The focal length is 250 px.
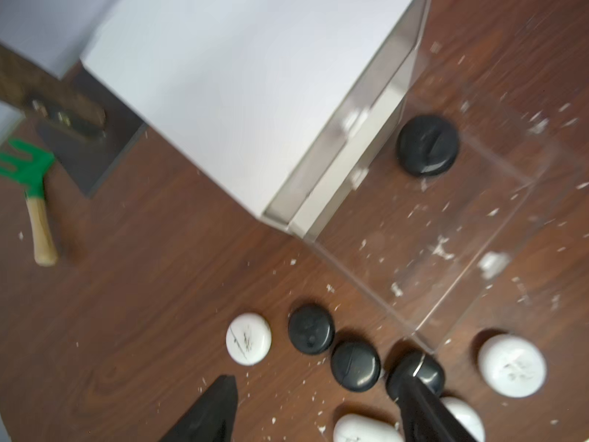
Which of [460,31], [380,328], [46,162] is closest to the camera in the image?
[380,328]

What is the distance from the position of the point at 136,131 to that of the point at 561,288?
0.511 meters

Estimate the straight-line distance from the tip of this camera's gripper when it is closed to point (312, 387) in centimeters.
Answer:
19.8

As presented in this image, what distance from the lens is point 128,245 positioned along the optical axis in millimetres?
337

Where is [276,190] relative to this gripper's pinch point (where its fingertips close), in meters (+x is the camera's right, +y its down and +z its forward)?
(-0.017, -0.071, 0.045)

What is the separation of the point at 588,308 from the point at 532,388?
0.090 metres

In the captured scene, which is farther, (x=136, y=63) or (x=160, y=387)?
(x=160, y=387)

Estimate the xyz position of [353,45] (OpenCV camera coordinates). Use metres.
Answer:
(0.033, -0.089, 0.138)

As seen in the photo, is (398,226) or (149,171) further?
(149,171)

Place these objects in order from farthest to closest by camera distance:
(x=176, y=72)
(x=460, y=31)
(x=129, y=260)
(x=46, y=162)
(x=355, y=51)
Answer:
(x=46, y=162) > (x=129, y=260) > (x=460, y=31) > (x=176, y=72) > (x=355, y=51)

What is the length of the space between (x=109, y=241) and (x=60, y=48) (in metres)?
0.293

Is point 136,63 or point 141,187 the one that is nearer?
point 136,63

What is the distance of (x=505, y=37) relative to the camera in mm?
256

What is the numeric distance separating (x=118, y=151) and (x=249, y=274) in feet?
0.791

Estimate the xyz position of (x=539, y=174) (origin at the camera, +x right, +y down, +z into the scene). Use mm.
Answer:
(244, -43, 229)

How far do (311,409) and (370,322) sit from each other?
0.107 meters

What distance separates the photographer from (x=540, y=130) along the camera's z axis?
0.768 ft

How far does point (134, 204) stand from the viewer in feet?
1.125

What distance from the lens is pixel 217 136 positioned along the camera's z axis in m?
0.150

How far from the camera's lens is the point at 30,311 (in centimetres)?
36.4

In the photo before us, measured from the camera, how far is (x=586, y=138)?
0.223 meters

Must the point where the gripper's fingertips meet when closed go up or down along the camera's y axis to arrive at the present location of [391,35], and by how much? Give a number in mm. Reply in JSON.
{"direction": "up", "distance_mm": 150}

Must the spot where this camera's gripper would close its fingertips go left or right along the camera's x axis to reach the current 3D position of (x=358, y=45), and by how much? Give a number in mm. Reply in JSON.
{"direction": "right", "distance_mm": 28}

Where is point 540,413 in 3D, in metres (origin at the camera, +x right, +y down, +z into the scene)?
(0.228, 0.167, 0.200)

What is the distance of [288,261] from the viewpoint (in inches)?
11.01

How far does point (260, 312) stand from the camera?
11.02 inches

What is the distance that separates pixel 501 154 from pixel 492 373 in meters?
0.197
